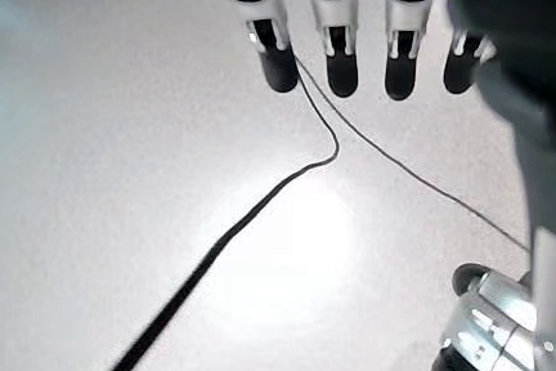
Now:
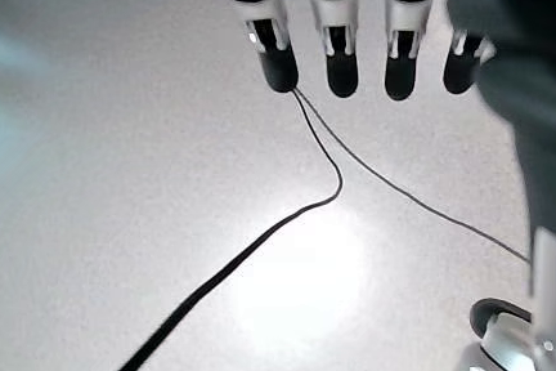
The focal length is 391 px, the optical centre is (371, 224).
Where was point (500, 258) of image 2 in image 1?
[483, 227]
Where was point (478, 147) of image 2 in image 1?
[468, 120]
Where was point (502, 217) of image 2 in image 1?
[488, 188]
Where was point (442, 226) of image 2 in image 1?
[430, 194]
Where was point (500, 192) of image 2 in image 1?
[486, 164]
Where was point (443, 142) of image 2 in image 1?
[435, 114]
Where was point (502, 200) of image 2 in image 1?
[488, 172]
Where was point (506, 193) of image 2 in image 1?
[492, 166]
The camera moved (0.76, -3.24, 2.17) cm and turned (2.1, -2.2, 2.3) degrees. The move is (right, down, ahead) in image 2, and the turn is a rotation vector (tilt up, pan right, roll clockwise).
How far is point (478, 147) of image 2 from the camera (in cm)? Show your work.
In image 1: (468, 120)
Lens distortion: small
With the camera's turn undone = (468, 120) rotated by (-2.1, 2.2, -2.3) degrees = (479, 130)
Disparity in y = 130 - 147 = -17 px
Pixels from centre = 130 - 224 = -94 px
Depth = (focal length · move down - pixels from centre · move ahead) / disparity = (391 · (-3.24) - (-94) · 2.17) / (-17) = (-1266.84 - (-203.98)) / (-17) = -1062.86 / (-17) = 62.5 cm
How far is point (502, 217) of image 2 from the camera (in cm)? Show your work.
In image 1: (488, 188)
Lens distortion: small
With the camera's turn undone = (488, 188) rotated by (-2.1, 2.2, -2.3) degrees = (503, 197)
Disparity in y = 197 - 217 = -20 px
Pixels from centre = 197 - 224 = -27 px
Depth = (focal length · move down - pixels from centre · move ahead) / disparity = (391 · (-3.24) - (-27) · 2.17) / (-20) = (-1266.84 - (-58.59)) / (-20) = -1208.25 / (-20) = 60.4 cm
